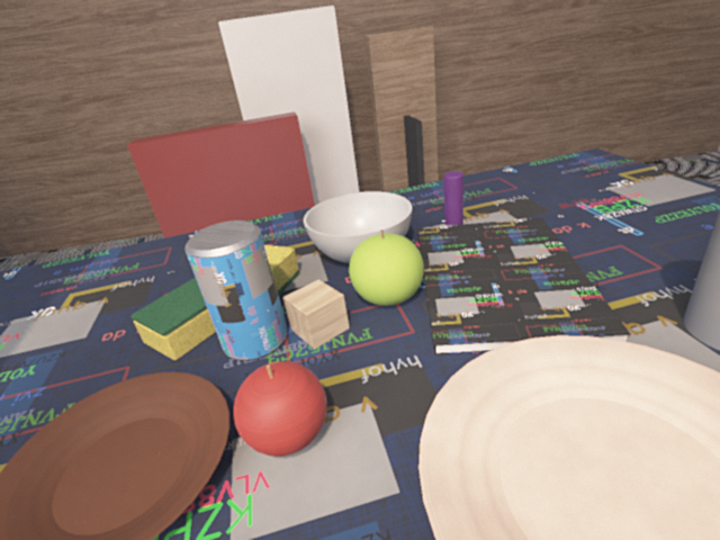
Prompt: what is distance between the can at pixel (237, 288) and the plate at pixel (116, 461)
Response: 16 cm.

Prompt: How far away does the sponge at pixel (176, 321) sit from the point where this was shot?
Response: 42 cm.

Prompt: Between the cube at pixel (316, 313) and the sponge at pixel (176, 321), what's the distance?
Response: 14 cm.

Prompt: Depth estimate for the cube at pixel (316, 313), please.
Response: 39 cm.

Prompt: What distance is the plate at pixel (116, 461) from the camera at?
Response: 32 cm.

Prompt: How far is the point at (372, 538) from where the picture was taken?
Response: 25 cm.

